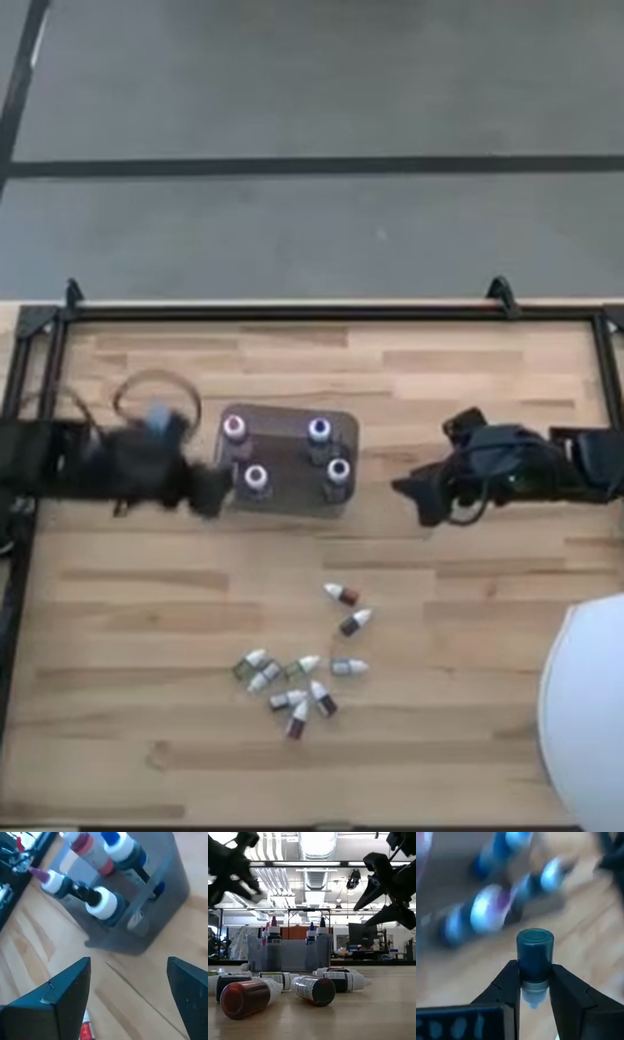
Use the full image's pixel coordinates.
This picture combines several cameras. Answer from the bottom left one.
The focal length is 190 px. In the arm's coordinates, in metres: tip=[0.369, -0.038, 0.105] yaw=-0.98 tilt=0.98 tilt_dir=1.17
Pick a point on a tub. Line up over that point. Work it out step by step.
Tub: pixel (153, 900)
Going straight down, the gripper lands at: (197, 988)
Offset right in the image ~ -0.011 m
Offset up in the image ~ 0.081 m
Image right, in the arm's axes = (cos(yaw), sin(yaw)) = (cos(-0.98), sin(-0.98)) = (0.557, -0.830)
Image up, in the arm's axes = (-sin(yaw), cos(yaw)) = (0.830, 0.557)
Move = offset right * image right + offset up * image up = -0.011 * (0.557, -0.830) + 0.081 * (0.830, 0.557) = (0.061, 0.054) m
New position = tip + move = (0.369, -0.038) + (0.061, 0.054) = (0.430, 0.016) m
Distance to move = sqrt(0.061**2 + 0.054**2) = 0.081 m
Lined up before the move (within 0.02 m)? 0.081 >= 0.02, so no
